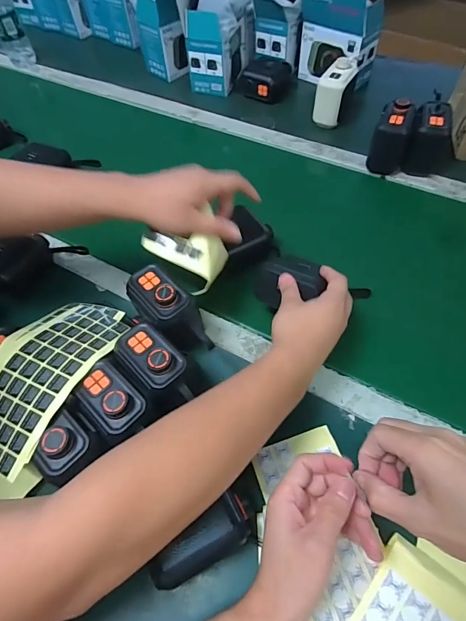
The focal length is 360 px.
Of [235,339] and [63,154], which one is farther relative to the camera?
[63,154]

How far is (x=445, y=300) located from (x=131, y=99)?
0.80 metres

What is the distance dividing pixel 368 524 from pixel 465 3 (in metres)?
1.95

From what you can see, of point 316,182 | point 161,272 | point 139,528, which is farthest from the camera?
point 316,182

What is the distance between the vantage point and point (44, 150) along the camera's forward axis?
2.135 ft

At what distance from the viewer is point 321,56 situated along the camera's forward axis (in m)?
0.78

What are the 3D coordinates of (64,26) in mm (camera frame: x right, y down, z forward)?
(-469, -789, 1011)

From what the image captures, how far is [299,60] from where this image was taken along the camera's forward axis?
0.82m

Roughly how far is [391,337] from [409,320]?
0.05m

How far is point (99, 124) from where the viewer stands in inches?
43.55

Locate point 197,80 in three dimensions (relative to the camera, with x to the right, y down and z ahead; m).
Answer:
(-0.079, -0.513, 0.810)

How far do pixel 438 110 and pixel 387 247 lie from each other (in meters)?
0.24

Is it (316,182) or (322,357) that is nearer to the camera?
(322,357)

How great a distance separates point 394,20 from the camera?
1.58 meters

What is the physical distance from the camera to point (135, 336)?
39.1 centimetres

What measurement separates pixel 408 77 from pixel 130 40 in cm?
71.9

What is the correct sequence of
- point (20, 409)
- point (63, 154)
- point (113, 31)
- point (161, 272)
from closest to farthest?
point (20, 409), point (161, 272), point (63, 154), point (113, 31)

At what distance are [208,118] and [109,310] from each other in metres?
0.54

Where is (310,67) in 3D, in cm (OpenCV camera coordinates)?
(17.5, -54.5, 81.7)

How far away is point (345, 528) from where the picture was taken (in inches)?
12.13

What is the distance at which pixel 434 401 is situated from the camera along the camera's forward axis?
0.64 metres

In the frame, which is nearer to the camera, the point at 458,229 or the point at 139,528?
the point at 139,528

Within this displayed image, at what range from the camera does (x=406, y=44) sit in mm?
1096
